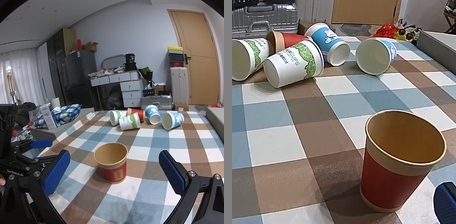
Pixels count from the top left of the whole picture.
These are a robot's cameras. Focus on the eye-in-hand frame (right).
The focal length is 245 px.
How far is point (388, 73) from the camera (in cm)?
48.8
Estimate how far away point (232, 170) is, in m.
0.245
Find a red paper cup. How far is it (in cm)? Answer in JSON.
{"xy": [395, 162], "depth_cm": 17.3}
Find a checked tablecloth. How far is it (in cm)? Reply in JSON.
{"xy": [251, 138], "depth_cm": 29.0}
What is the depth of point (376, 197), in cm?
21.1
